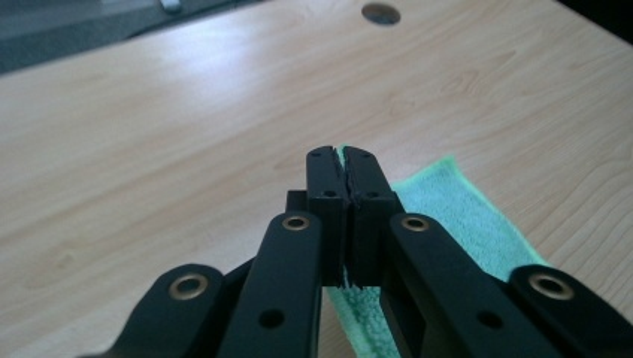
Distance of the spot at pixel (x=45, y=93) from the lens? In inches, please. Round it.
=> 11 inches
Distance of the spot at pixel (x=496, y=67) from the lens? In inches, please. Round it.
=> 14 inches
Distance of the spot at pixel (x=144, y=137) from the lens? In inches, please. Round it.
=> 11 inches
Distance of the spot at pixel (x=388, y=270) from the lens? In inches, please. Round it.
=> 3 inches
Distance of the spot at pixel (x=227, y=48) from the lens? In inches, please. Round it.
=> 13 inches
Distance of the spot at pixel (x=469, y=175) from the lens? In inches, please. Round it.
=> 11 inches
